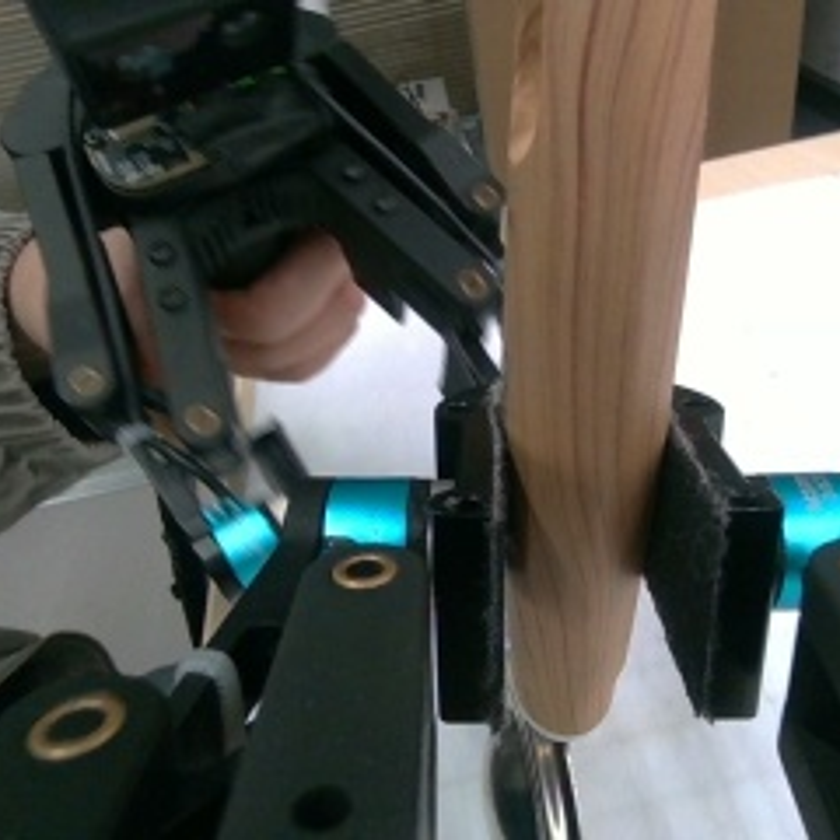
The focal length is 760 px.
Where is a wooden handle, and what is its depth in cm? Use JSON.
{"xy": [593, 351], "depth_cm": 8.3}
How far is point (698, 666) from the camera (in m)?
0.084
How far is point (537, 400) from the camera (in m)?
0.088
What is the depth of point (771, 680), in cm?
22.7
